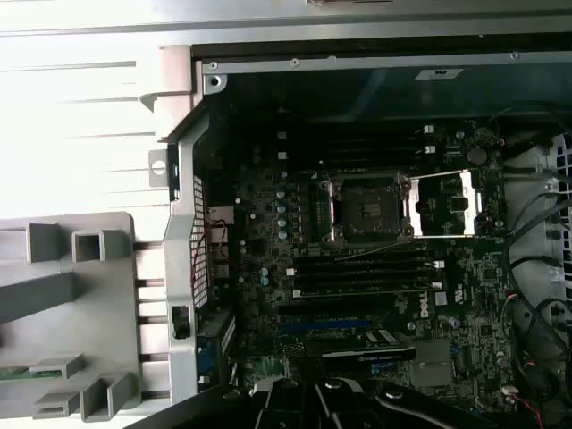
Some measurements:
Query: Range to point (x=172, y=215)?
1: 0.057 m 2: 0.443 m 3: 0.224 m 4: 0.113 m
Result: 3
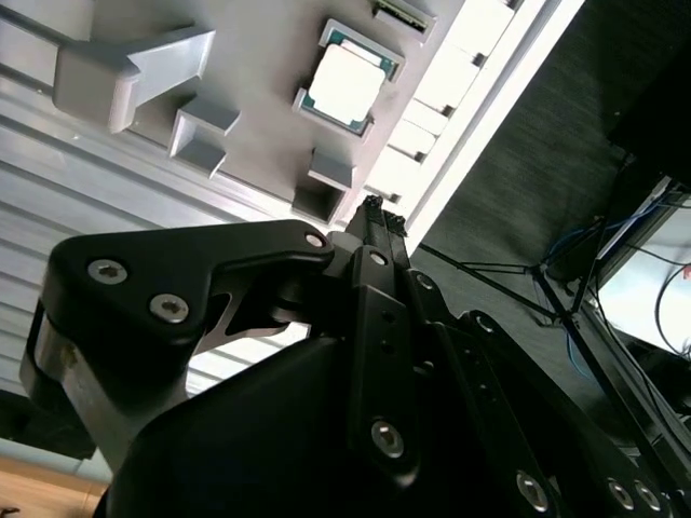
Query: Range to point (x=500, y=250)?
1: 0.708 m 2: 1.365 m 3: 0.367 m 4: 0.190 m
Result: 2
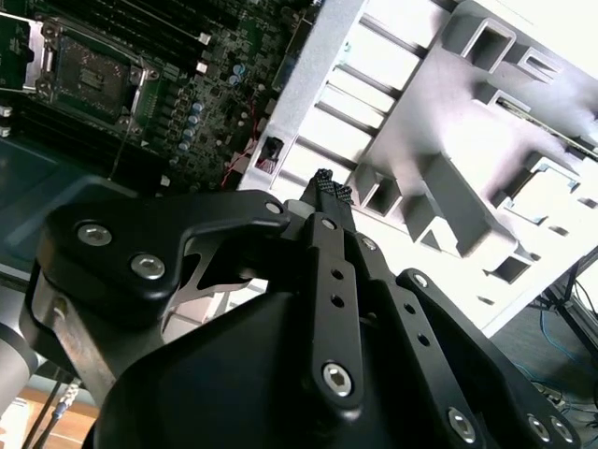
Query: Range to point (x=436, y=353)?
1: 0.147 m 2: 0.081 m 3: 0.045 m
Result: 2
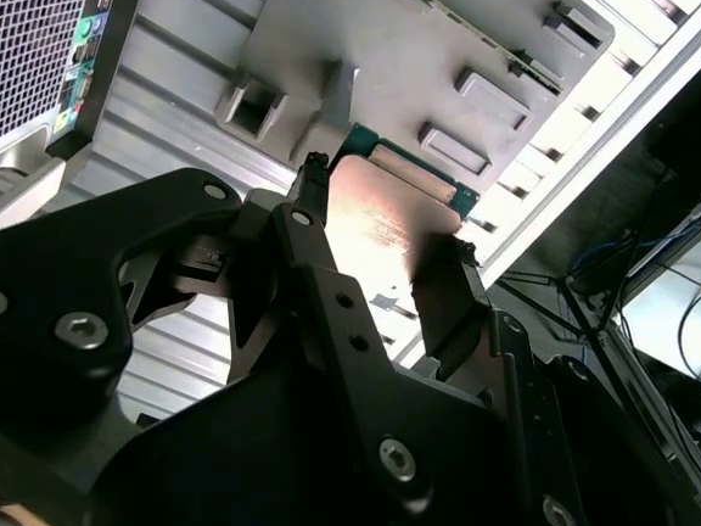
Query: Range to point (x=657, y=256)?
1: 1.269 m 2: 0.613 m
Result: 1
